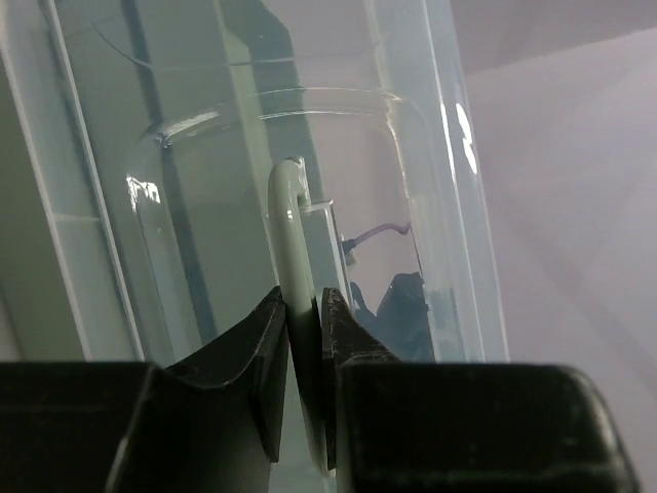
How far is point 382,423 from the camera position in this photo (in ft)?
0.10

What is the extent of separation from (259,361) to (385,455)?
0.178 feet

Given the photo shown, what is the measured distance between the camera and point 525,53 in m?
0.70

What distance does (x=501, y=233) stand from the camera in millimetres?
780

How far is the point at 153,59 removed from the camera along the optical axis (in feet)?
0.60

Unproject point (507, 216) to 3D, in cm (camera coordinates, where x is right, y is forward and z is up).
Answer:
(36.0, 77.1, 6.6)

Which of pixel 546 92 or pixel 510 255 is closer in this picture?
pixel 546 92

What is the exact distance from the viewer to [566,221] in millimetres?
736

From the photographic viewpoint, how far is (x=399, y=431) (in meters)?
0.03

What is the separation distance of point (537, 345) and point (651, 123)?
0.43 metres

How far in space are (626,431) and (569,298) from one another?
0.27 meters

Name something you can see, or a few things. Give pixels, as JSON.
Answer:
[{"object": "lid", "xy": [432, 205]}]

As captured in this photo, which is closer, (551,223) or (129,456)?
(129,456)

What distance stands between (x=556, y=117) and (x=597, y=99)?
0.07 metres

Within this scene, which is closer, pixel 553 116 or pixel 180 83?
pixel 180 83

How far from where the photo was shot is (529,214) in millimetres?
757

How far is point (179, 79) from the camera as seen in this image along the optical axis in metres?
0.19

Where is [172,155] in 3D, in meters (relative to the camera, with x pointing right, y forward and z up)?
(-0.070, 0.190, 0.045)
